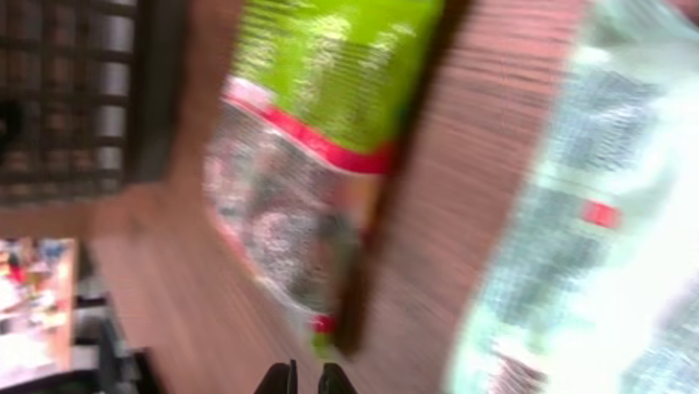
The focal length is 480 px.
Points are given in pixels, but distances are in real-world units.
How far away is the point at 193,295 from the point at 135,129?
0.510 feet

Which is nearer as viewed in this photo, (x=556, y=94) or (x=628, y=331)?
(x=628, y=331)

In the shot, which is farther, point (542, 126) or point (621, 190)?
point (542, 126)

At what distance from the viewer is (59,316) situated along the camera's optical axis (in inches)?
75.20

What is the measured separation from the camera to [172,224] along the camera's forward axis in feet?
1.399

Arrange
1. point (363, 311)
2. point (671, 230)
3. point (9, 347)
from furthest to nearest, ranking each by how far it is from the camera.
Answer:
point (9, 347) > point (363, 311) > point (671, 230)

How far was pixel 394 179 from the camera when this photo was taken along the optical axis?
0.197 meters

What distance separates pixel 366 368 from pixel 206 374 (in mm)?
205

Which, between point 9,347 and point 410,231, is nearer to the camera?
point 410,231

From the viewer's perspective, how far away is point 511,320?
5.08 inches

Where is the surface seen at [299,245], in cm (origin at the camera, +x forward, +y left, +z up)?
(20.6, 2.2, -2.1)

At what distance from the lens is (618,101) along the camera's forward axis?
0.108 metres

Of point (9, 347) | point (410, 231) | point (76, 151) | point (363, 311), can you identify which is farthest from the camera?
point (9, 347)

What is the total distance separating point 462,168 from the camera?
0.170 meters

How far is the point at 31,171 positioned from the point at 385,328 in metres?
0.331

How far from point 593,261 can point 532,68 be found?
2.56 inches

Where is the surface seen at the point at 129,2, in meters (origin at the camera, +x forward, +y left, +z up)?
(0.366, 0.173, 0.154)

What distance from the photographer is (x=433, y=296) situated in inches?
7.12

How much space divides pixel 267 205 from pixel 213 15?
0.633ft

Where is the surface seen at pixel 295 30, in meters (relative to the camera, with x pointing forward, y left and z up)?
(0.229, 0.026, 0.079)

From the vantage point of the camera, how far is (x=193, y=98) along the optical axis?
380 millimetres

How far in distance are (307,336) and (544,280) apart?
0.121 metres

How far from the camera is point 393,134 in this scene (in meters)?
0.192
